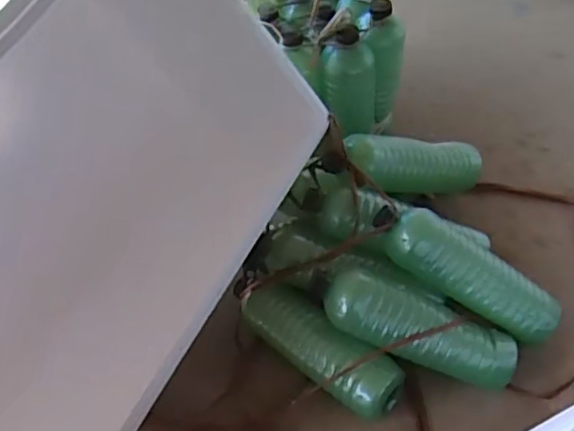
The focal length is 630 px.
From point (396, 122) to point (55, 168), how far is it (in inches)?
20.96

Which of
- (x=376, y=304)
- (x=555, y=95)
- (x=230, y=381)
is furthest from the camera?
(x=555, y=95)

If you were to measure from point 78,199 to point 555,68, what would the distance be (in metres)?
0.839

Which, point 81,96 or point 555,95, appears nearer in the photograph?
point 81,96

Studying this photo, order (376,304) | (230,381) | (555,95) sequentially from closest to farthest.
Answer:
(376,304), (230,381), (555,95)

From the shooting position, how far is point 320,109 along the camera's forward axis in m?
0.762

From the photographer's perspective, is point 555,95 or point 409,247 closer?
point 409,247

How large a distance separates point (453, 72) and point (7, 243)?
77.2 cm

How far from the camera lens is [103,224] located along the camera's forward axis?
769 millimetres

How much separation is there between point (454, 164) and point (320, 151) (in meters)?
0.194

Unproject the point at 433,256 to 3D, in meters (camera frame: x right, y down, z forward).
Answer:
(0.166, 0.047, 0.715)

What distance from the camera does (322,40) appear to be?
2.716ft

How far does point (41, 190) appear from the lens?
0.734 m

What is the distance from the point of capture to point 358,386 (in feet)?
2.298

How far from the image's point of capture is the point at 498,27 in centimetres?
117.7

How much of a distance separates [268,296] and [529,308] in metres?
0.309

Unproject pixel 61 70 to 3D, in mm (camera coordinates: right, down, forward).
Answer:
(-262, -168, 740)

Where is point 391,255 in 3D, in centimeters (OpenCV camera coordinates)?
(12.0, 4.5, 72.6)

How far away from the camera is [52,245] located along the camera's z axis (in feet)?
2.423

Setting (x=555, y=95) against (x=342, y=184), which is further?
(x=555, y=95)

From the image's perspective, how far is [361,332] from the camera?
702 millimetres

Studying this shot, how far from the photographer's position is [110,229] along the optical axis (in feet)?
2.528

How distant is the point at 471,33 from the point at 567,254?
1.624ft
